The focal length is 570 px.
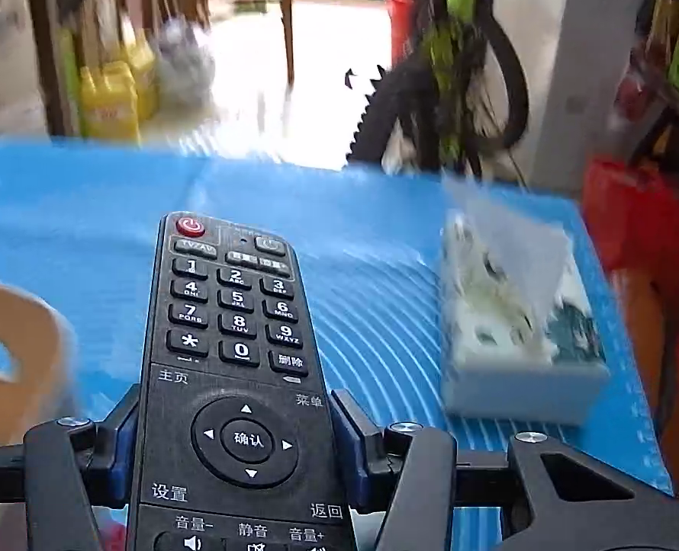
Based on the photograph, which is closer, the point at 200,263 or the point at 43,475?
the point at 43,475

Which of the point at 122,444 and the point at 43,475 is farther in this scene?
the point at 122,444

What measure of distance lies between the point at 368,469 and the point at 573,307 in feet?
0.859

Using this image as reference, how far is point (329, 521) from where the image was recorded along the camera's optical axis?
0.325 ft

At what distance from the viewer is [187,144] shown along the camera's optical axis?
1535 millimetres

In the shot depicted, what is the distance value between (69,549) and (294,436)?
6.0cm

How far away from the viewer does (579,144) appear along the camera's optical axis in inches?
52.62

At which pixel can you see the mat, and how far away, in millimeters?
(63, 224), 437 millimeters

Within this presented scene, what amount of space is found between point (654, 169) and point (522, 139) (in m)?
0.433

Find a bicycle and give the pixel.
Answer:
[443, 69]

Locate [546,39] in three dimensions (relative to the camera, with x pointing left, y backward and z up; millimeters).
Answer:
(-542, -1294, 584)

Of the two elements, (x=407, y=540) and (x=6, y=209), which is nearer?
(x=407, y=540)

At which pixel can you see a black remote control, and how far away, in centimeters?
[239, 360], 12.4 centimeters

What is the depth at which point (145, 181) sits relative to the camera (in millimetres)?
497

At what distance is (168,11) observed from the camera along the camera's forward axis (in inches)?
69.43

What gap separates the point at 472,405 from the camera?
31.5cm

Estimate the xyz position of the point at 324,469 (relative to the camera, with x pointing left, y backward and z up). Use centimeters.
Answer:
(0.2, -10.9, -3.8)

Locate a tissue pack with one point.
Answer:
(520, 322)

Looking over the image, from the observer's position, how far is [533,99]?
1.422 meters

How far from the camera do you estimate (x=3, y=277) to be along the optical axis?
38.1cm
